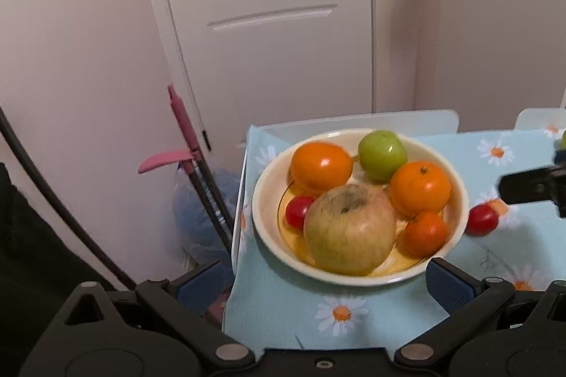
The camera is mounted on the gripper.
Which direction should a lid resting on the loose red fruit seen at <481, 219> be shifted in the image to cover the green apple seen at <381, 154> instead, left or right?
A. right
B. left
B
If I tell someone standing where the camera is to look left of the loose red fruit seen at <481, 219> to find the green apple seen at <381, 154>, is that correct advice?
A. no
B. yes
B
